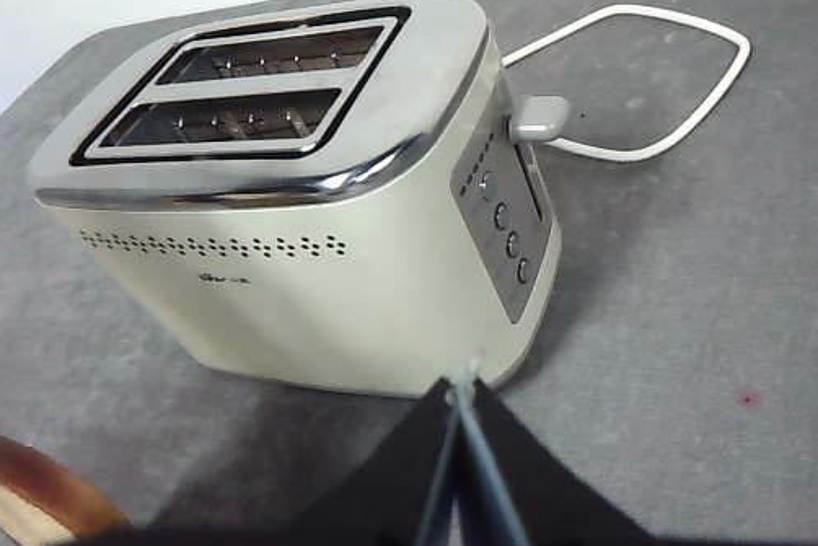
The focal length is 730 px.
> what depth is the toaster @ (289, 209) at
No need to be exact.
31 centimeters
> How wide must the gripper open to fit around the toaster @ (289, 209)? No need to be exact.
28 centimeters
